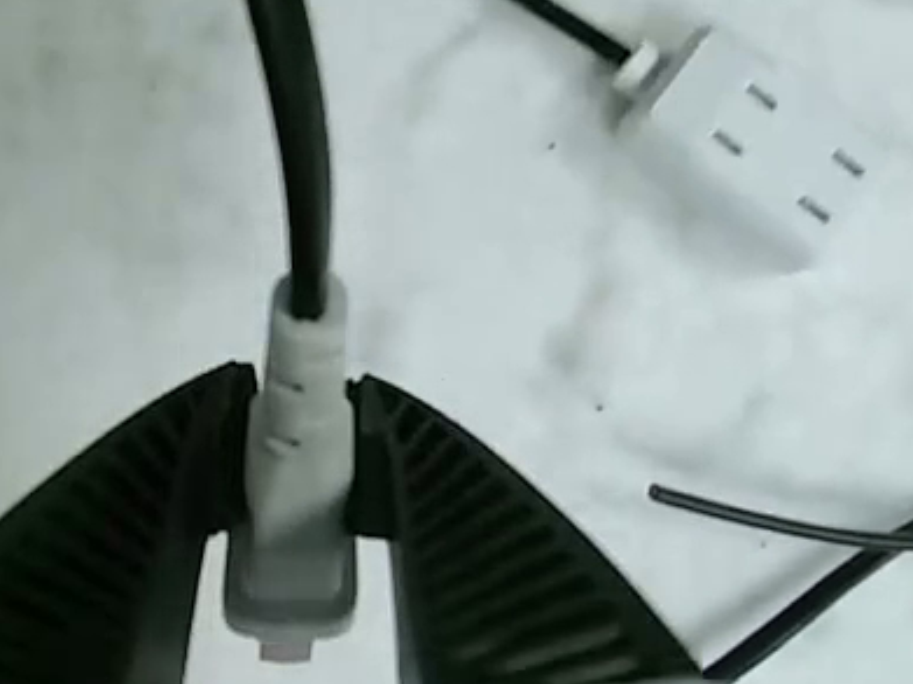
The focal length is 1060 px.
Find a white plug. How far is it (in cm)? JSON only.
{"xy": [767, 152], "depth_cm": 21.2}
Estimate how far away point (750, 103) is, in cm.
21.3
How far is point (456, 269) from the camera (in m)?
0.23
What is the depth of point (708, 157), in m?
0.21
